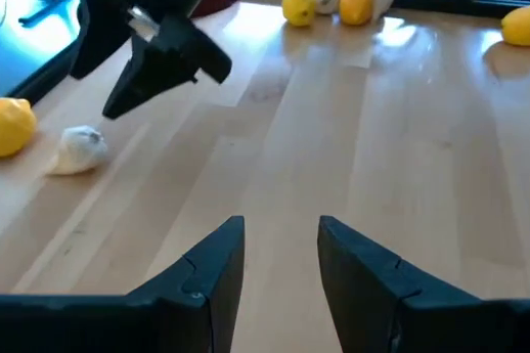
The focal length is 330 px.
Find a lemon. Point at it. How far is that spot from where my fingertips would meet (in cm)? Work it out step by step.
Where the fingertips would meet: pixel (284, 231), depth ≈ 11.0 cm
Lemon: pixel (1, 123), depth ≈ 32.5 cm
Forward = object depth − fingertip depth = 32.5 − 11.0 = 21.5 cm
Right of the fingertips ≈ -26.0 cm
Down from the fingertips ≈ -6.8 cm
Total distance = √(forward² + right² + down²) = √(21.5² + (-26.0)² + (-6.8)²) = 34.4 cm
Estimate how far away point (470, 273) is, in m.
0.254
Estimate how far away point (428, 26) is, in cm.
49.4
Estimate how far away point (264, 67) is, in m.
0.438
